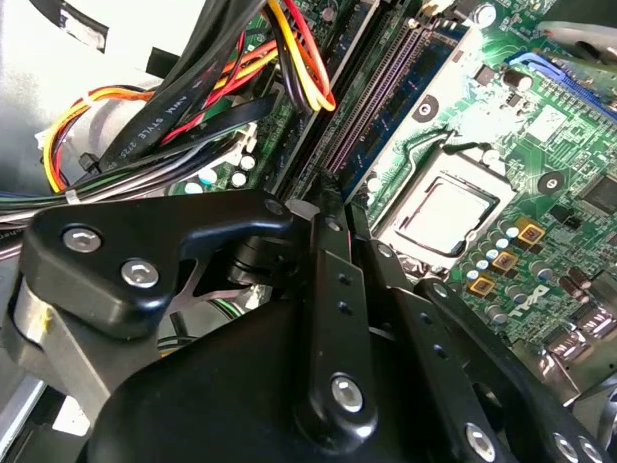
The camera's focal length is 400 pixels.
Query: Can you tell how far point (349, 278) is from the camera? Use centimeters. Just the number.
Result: 9.7
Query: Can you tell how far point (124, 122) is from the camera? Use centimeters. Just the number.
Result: 17.9
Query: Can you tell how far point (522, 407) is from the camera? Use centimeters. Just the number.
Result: 8.8
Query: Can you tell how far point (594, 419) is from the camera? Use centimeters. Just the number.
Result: 18.7
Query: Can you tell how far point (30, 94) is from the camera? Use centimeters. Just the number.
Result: 17.4
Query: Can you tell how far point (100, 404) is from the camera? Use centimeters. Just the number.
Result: 6.2
